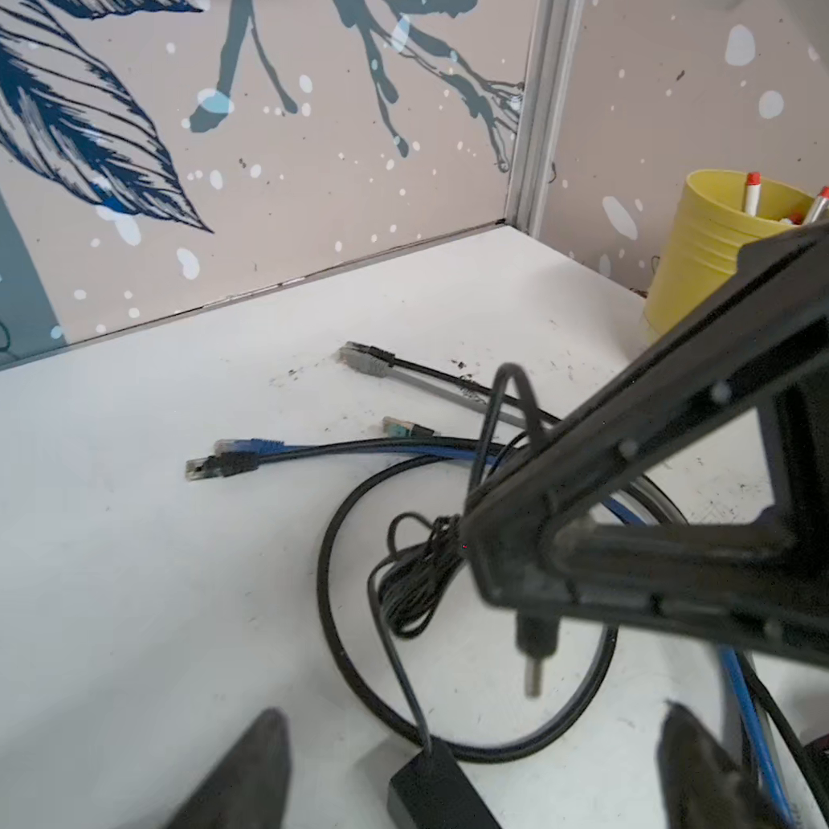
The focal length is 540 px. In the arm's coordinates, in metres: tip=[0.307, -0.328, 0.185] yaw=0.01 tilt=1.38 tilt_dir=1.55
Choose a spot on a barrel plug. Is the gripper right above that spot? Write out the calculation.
Barrel plug: at (536, 651)
Spot straight below the gripper: below the picture
Error right in the picture ≈ 0.013 m
Error up in the picture ≈ 0.011 m
Picture right, in the arm's axes = (cos(yaw), sin(yaw)) = (cos(0.01), sin(0.01)) = (1.000, 0.010)
Picture up, in the arm's axes = (-sin(yaw), cos(yaw)) = (-0.010, 1.000)
Move = error right * picture right + error up * picture up = 0.013 * (1.000, 0.010) + 0.011 * (-0.010, 1.000) = (0.013, 0.011) m
New position = tip + move = (0.307, -0.328) + (0.013, 0.011) = (0.320, -0.317) m
Length of the move = sqrt(0.013^2 + 0.011^2) = 0.017 m
Lined up (within 0.02 m)? 0.017 < 0.02, so yes
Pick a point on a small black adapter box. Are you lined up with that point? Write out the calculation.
Small black adapter box: at (450, 825)
Spot straight below the gripper: below the picture
Error right in the picture ≈ 0.011 m
Error up in the picture ≈ 0.030 m
Picture right, in the arm's axes = (cos(yaw), sin(yaw)) = (cos(0.01), sin(0.01)) = (1.000, 0.010)
Picture up, in the arm's axes = (-sin(yaw), cos(yaw)) = (-0.010, 1.000)
Move = error right * picture right + error up * picture up = 0.011 * (1.000, 0.010) + 0.030 * (-0.010, 1.000) = (0.011, 0.030) m
New position = tip + move = (0.307, -0.328) + (0.011, 0.030) = (0.318, -0.298) m
Length of the move = sqrt(0.011^2 + 0.030^2) = 0.032 m
Lined up (within 0.02 m)? 0.032 >= 0.02, so no
